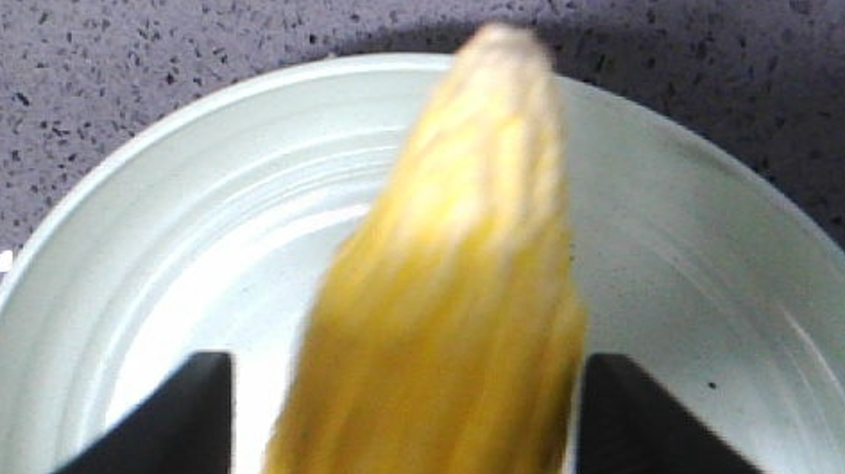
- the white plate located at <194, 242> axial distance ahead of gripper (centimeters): 7.9
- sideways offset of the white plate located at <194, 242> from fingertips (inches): left: 1.9
